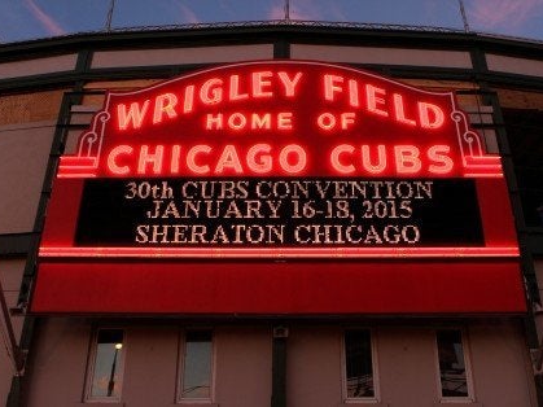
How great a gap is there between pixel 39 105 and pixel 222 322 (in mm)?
7396

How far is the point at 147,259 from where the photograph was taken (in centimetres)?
1037

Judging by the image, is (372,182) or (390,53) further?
(390,53)

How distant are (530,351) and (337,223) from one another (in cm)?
430

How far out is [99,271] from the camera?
34.0 ft

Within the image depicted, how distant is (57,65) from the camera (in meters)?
14.4

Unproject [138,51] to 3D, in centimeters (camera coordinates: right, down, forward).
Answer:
(-333, -380, 1421)

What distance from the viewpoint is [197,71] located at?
12.8 metres

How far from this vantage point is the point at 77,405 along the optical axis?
10.3 meters

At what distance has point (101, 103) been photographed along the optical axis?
13391mm

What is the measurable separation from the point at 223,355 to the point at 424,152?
5.70 meters

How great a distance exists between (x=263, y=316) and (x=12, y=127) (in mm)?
8052

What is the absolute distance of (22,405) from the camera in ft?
33.9

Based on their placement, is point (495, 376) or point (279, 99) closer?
point (495, 376)

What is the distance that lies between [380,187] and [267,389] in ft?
14.3

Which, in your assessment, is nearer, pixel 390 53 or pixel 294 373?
pixel 294 373

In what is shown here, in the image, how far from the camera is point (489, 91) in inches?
512

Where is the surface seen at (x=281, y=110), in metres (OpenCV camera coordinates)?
(0.23, -2.00, 12.16)

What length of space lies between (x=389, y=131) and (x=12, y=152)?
8632mm

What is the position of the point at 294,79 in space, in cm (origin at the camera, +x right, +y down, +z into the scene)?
(52, -275, 1252)

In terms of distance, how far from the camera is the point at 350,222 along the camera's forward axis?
10565 mm
